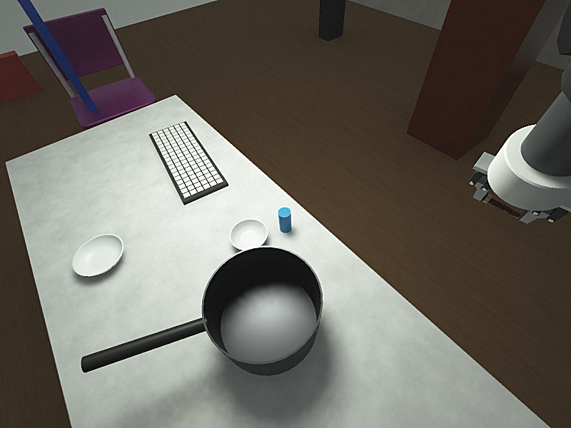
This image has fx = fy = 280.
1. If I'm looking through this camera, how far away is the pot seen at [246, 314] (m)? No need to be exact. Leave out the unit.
0.57
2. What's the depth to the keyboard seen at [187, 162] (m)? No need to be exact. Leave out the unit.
0.84
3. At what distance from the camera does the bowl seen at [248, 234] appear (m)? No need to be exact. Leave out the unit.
0.69
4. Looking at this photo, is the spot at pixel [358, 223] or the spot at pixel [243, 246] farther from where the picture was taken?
spot at pixel [358, 223]
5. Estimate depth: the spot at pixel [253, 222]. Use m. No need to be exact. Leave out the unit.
0.69
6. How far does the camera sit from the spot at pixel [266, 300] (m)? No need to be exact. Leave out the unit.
0.58
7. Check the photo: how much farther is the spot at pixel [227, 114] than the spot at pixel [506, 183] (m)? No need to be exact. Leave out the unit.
2.13
